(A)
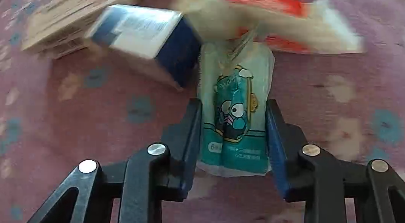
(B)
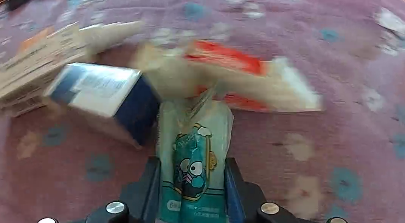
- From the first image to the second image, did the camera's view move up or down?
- up
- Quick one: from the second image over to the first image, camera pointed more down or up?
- down
